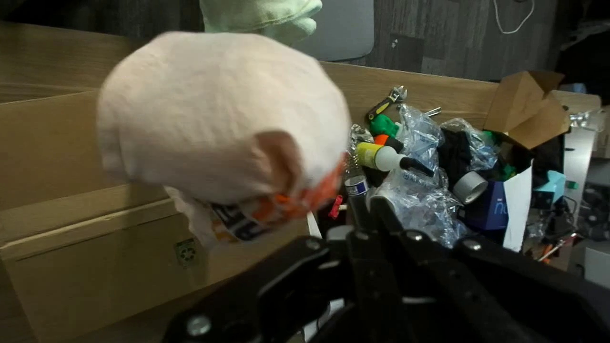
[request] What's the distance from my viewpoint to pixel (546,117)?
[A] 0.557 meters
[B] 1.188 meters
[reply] B
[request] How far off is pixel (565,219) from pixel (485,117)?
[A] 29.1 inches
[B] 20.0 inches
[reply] A
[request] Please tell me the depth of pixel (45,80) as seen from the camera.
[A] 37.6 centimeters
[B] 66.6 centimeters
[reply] B
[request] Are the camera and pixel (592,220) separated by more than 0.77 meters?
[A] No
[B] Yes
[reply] B
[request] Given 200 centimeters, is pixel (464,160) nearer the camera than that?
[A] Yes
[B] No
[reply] A
